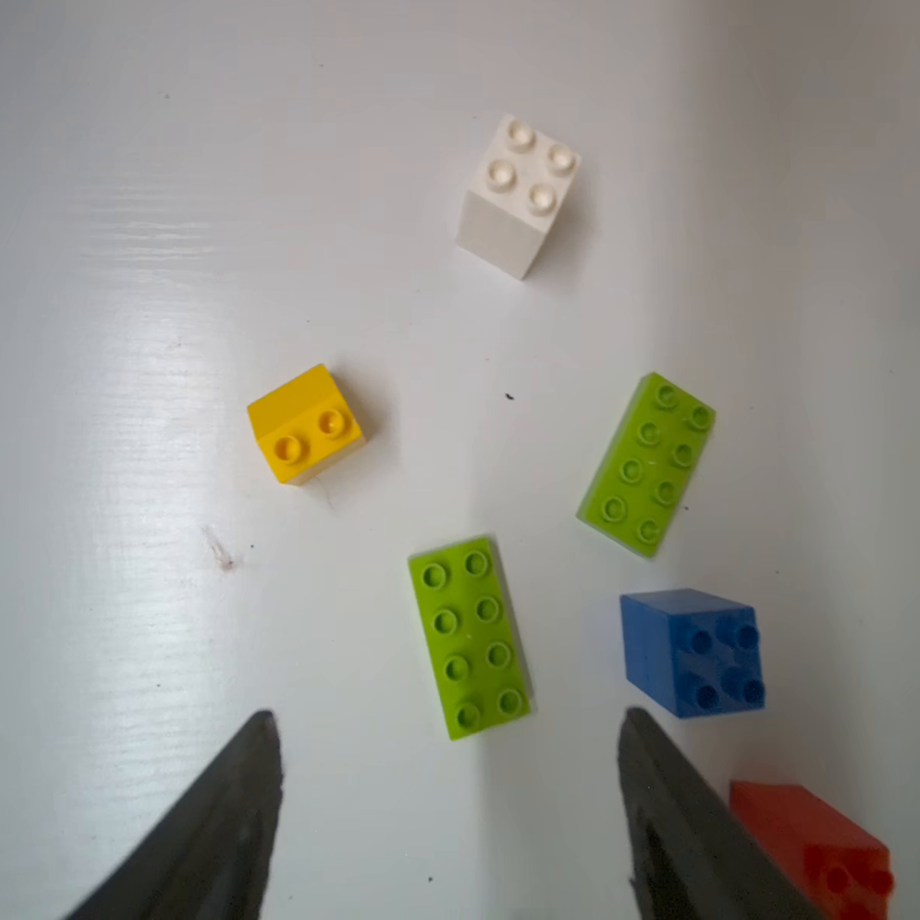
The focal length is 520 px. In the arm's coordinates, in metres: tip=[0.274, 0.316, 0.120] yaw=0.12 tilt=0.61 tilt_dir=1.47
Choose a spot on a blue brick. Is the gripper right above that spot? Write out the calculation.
Blue brick: at (691, 637)
Going straight down, the gripper lands at: (409, 633)
Gap right in the picture ≈ 0.086 m
Gap up in the picture ≈ 0.006 m
Picture right, in the arm's axes = (cos(yaw), sin(yaw)) = (cos(0.12), sin(0.12)) = (0.993, 0.120)
Picture up, in the arm's axes = (-sin(yaw), cos(yaw)) = (-0.120, 0.993)
Move = gap right × picture right + gap up × picture up = 0.086 × (0.993, 0.120) + 0.006 × (-0.120, 0.993) = (0.085, 0.016) m
New position = tip + move = (0.274, 0.316) + (0.085, 0.016) = (0.359, 0.332) m
Length of the move = √(0.085² + 0.016²) = 0.086 m
Lined up (within 0.02 m)? 0.086 ≥ 0.02, so no
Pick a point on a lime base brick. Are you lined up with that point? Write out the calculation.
Lime base brick: at (457, 573)
Going straight down, the gripper lands at: (409, 633)
Gap right in the picture ≈ 0.018 m
Gap up in the picture ≈ 0.021 m
Picture right, in the arm's axes = (cos(yaw), sin(yaw)) = (cos(0.12), sin(0.12)) = (0.993, 0.120)
Picture up, in the arm's axes = (-sin(yaw), cos(yaw)) = (-0.120, 0.993)
Move = gap right × picture right + gap up × picture up = 0.018 × (0.993, 0.120) + 0.021 × (-0.120, 0.993) = (0.015, 0.023) m
New position = tip + move = (0.274, 0.316) + (0.015, 0.023) = (0.289, 0.339) m
Length of the move = √(0.015² + 0.023²) = 0.027 m
Lined up (within 0.02 m)? 0.027 ≥ 0.02, so no
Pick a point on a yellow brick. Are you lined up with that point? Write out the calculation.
Yellow brick: at (308, 432)
Going straight down, the gripper lands at: (409, 633)
Gap right in the picture ≈ -0.038 m
Gap up in the picture ≈ 0.067 m
Picture right, in the arm's axes = (cos(yaw), sin(yaw)) = (cos(0.12), sin(0.12)) = (0.993, 0.120)
Picture up, in the arm's axes = (-sin(yaw), cos(yaw)) = (-0.120, 0.993)
Move = gap right × picture right + gap up × picture up = -0.038 × (0.993, 0.120) + 0.067 × (-0.120, 0.993) = (-0.046, 0.062) m
New position = tip + move = (0.274, 0.316) + (-0.046, 0.062) = (0.228, 0.378) m
Length of the move = √((-0.046)² + 0.062²) = 0.077 m
Lined up (within 0.02 m)? 0.077 ≥ 0.02, so no
